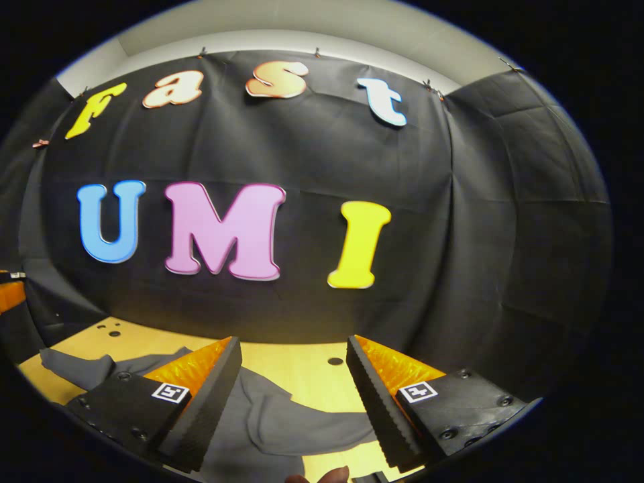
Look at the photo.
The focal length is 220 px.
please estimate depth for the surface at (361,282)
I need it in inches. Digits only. 27.1
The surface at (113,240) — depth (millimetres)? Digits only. 453
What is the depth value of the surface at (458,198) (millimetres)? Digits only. 729
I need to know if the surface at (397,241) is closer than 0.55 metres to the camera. No
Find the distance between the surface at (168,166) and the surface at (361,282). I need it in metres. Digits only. 0.754
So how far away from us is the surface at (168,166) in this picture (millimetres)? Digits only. 500
